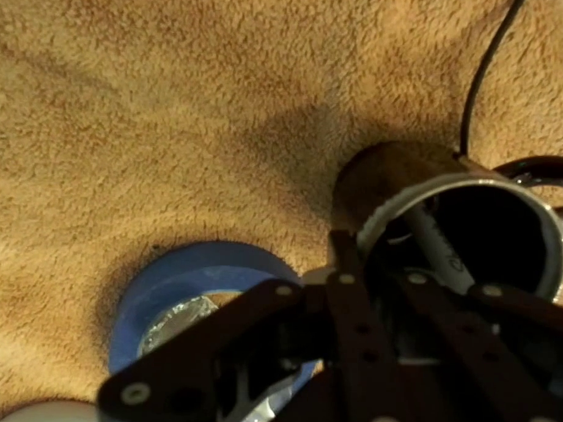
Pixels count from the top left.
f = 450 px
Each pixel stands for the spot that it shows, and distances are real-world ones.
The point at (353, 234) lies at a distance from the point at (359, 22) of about 9.6 cm.
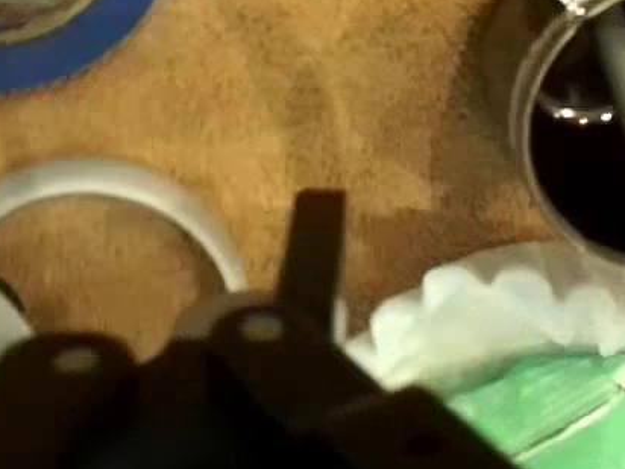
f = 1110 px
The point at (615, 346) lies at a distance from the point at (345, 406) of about 26.8 cm.
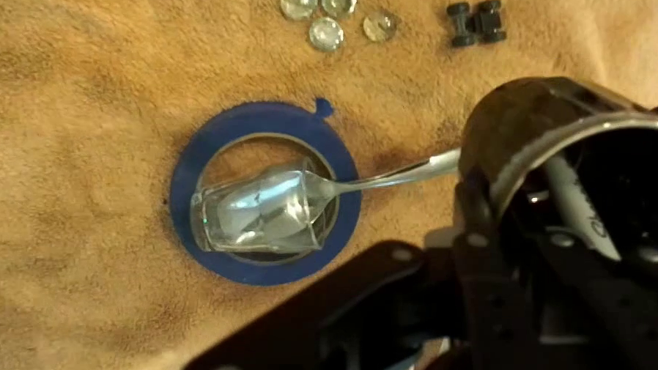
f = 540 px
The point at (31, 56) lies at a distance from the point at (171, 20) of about 7.4 cm.
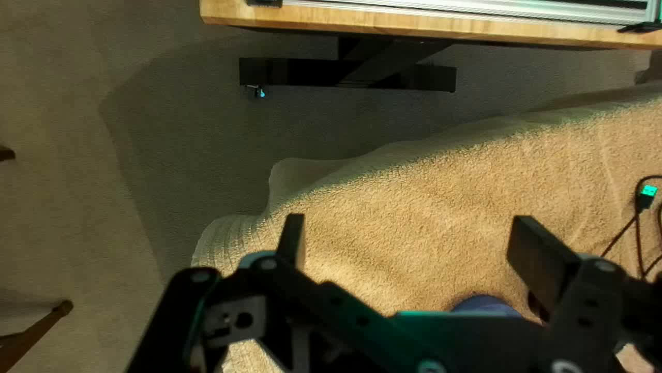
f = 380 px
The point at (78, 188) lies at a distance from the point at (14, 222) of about 20.6 cm.
